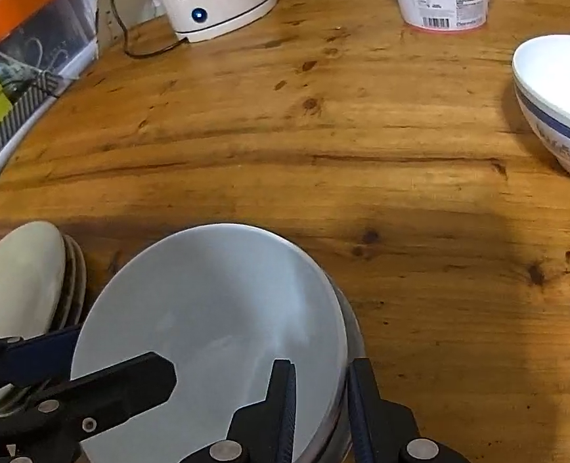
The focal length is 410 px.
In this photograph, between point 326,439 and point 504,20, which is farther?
point 504,20

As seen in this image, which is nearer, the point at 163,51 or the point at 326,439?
the point at 326,439

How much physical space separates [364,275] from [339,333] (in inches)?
3.29

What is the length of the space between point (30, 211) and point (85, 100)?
0.203 metres

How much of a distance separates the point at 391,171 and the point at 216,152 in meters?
0.137

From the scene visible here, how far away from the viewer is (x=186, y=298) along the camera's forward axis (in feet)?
0.555

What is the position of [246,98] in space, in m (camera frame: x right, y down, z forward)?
(-0.035, -0.117, 0.341)

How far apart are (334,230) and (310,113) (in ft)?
0.382

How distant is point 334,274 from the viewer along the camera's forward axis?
0.207 meters

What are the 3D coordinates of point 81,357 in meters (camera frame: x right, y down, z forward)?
(-0.087, 0.051, 0.149)

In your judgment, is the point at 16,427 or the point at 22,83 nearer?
the point at 16,427

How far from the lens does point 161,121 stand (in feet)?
1.201

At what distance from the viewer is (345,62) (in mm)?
336

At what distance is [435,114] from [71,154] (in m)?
0.365

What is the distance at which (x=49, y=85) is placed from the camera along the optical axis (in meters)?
0.596

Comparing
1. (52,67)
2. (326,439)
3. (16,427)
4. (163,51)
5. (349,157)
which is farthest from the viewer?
(52,67)

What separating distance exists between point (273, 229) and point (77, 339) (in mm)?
127

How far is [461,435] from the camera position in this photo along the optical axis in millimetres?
139

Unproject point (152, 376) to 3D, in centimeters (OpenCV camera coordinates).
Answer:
(-4.5, 4.8, 12.4)

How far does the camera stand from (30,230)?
271 mm

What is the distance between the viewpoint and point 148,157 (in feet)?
1.089

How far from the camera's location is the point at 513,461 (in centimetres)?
12.5

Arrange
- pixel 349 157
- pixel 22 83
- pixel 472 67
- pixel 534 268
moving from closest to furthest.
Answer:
pixel 534 268
pixel 349 157
pixel 472 67
pixel 22 83
